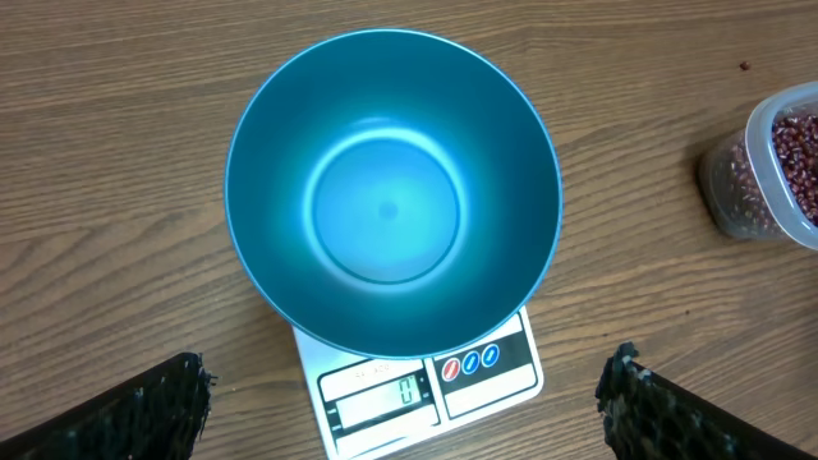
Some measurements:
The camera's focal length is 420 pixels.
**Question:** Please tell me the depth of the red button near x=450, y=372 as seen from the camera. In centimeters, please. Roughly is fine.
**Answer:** around 27 cm

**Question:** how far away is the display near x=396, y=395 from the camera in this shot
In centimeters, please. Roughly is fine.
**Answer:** around 26 cm

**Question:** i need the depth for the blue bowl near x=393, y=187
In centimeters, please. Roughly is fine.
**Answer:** around 27 cm

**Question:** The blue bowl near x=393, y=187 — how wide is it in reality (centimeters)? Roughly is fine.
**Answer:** around 17 cm

